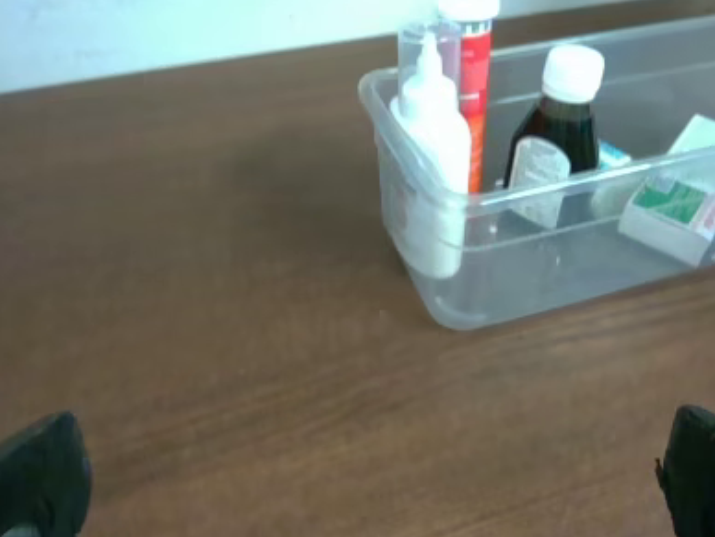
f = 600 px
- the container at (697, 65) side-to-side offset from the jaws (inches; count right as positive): 9
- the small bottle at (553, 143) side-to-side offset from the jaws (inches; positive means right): 4
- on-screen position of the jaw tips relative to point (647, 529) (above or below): above
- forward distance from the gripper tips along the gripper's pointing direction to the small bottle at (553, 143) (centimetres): 25
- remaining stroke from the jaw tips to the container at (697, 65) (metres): 0.35
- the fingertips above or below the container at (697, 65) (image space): below
